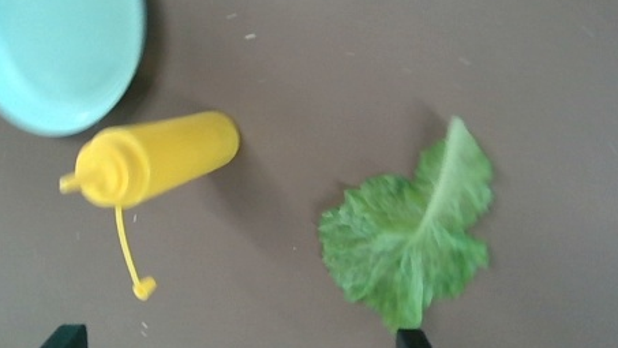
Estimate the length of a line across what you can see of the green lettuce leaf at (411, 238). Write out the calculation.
Physical size ≈ 13.8 cm
Endpoints: (340, 287), (488, 186)
Apparent size = √((488 − 340)² + (287 − 186)²) = 179 px
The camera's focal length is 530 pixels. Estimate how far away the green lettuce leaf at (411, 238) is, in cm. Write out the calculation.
Distance = focal length × physical size ÷ apparent size = 530 × 13.8 ÷ 179 = 40.9 cm
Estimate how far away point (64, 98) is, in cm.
48.2
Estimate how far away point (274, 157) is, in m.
0.432
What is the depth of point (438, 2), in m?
0.369
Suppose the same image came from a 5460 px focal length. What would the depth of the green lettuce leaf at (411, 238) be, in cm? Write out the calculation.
Distance = focal length × physical size ÷ apparent size = 5460 × 13.8 ÷ 179 = 420.9 cm
